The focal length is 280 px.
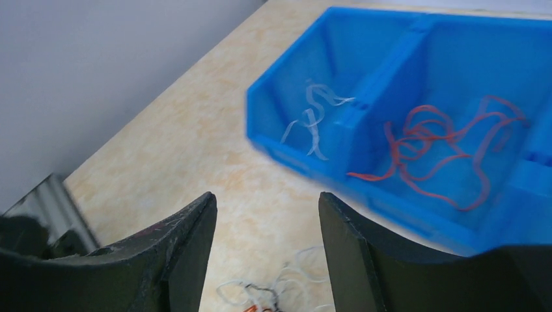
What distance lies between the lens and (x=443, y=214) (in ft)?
1.015

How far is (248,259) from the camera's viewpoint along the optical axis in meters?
0.358

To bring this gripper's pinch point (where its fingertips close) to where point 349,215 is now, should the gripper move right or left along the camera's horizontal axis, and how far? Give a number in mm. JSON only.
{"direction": "right", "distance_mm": 32}

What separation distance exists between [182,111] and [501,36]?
0.536 m

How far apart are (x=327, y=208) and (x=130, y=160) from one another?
1.751 feet

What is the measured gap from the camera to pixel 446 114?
1.251 feet

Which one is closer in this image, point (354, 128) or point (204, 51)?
point (354, 128)

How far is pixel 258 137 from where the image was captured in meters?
0.399

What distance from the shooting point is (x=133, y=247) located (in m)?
0.076

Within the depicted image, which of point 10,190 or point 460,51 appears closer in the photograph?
point 460,51

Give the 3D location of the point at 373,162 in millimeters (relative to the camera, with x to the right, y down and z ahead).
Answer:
(123, 5, 356)

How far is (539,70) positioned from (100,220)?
655 mm

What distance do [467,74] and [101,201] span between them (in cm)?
61.9

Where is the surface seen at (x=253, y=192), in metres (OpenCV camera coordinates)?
(-0.033, 0.050, 0.415)

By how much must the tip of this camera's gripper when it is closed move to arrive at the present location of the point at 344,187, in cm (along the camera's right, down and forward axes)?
(8.1, 1.3, 17.0)

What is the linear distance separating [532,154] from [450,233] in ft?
0.292

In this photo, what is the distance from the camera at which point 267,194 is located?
40.6 cm

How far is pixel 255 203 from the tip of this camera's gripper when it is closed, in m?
0.259

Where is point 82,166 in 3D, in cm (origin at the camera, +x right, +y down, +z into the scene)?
(-41.9, 1.8, 60.3)

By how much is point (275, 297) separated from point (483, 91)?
0.368 m

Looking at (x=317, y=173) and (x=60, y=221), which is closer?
(x=317, y=173)

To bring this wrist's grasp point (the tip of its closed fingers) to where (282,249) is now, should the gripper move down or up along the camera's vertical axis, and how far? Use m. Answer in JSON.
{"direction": "down", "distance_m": 0.094}

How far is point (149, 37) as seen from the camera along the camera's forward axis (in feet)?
2.117

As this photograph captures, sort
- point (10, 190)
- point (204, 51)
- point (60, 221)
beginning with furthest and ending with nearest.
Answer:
point (204, 51), point (10, 190), point (60, 221)

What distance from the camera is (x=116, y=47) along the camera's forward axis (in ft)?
1.991

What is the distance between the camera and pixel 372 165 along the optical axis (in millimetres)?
357

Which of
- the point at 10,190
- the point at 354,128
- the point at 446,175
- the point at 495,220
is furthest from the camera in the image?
the point at 10,190
